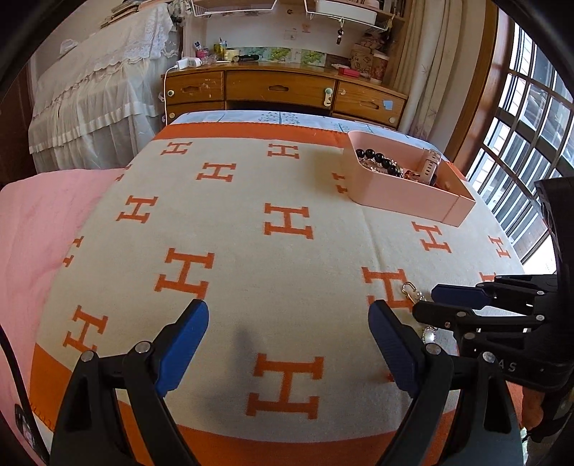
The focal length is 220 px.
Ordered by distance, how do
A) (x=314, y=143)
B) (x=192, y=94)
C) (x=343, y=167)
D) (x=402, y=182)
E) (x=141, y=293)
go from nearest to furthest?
(x=141, y=293), (x=402, y=182), (x=343, y=167), (x=314, y=143), (x=192, y=94)

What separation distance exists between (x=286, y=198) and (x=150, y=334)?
0.612ft

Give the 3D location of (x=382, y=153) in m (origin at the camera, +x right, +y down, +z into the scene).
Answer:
(0.154, -0.143, 0.307)

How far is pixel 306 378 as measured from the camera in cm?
12.5

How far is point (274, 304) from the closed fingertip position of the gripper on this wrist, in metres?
0.030

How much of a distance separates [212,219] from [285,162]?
13.6 cm

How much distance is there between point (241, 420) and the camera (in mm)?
103

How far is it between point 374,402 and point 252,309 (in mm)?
113

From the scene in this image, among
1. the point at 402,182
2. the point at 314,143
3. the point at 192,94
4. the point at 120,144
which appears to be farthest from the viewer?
the point at 120,144

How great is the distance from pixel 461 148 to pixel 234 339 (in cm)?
99.3

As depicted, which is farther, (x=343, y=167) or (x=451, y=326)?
(x=343, y=167)

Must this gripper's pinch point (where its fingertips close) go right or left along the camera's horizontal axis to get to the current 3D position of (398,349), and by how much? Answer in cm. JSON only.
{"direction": "right", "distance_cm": 4.7}

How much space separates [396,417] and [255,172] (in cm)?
28.9

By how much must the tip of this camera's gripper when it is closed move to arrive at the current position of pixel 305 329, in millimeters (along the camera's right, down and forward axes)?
(14, 27, 17)

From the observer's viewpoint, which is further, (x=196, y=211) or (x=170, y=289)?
(x=196, y=211)

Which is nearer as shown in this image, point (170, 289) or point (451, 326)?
point (451, 326)

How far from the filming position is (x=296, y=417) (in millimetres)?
107

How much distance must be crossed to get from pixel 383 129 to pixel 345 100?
0.499 meters

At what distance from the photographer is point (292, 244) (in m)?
0.196

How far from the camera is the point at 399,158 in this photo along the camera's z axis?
12.19 inches

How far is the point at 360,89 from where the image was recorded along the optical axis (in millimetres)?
754

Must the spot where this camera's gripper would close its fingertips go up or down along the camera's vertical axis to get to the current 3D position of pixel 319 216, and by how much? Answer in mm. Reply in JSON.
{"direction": "up", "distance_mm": 62}

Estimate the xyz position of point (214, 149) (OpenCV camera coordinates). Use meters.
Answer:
(-0.107, -0.141, 0.299)

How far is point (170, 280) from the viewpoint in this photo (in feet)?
0.528

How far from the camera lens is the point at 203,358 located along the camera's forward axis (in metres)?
0.127

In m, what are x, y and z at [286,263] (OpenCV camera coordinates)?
(0.001, 0.017, 0.183)

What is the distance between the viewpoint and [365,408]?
0.111 m
